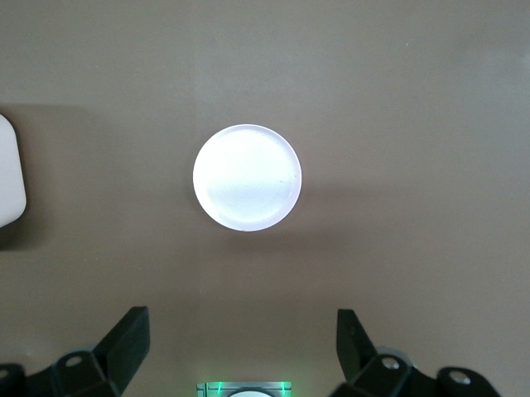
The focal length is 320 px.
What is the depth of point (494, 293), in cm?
61.9
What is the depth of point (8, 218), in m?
0.519
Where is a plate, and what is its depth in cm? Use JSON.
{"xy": [247, 171], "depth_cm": 56.1}
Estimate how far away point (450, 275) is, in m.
0.609
